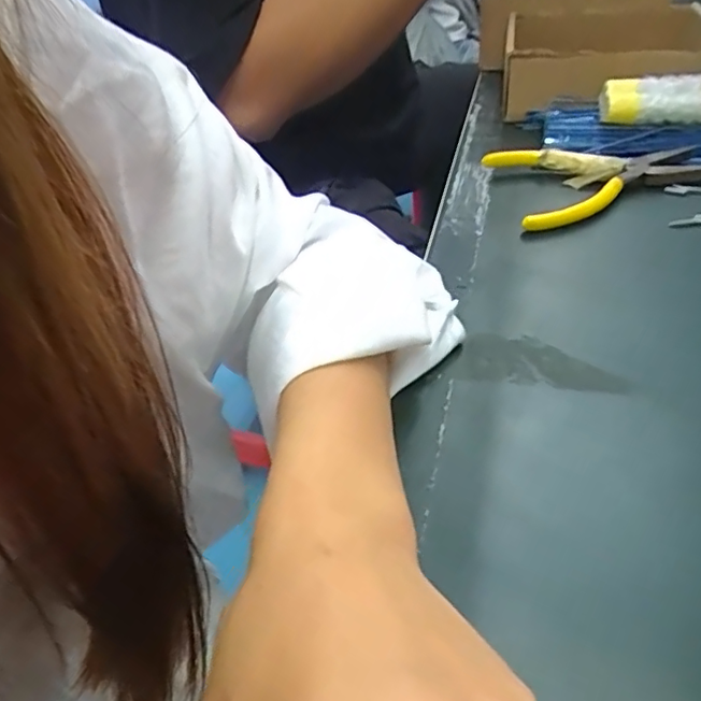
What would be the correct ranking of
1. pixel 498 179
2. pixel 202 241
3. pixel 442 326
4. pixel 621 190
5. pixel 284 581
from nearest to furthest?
1. pixel 284 581
2. pixel 202 241
3. pixel 442 326
4. pixel 621 190
5. pixel 498 179

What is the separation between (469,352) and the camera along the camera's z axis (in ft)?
1.02

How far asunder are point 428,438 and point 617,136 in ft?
0.96

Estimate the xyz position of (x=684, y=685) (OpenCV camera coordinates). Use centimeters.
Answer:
(26.1, 26.1, 48.8)

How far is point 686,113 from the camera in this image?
1.379ft

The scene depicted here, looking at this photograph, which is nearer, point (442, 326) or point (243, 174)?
point (243, 174)

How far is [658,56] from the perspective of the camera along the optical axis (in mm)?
439

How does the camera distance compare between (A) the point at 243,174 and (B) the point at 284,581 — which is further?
(A) the point at 243,174

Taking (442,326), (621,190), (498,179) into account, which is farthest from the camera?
(498,179)

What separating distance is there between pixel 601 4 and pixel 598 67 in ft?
0.32

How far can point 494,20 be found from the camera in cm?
56.5

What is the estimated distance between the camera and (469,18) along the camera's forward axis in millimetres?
1191

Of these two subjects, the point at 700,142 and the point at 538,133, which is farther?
the point at 538,133

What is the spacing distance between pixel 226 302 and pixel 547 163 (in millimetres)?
277

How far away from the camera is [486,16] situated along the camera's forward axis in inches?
22.74

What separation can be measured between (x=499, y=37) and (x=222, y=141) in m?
0.40

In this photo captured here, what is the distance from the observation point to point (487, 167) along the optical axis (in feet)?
1.45

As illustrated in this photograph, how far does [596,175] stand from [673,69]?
10.3cm

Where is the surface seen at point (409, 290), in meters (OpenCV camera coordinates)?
(0.027, -0.027, 0.284)

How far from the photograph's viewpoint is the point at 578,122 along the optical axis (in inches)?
18.11

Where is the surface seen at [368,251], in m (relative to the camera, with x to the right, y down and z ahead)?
(0.009, -0.048, 0.298)

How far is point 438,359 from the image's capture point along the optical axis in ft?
0.98

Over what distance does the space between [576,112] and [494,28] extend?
0.514ft
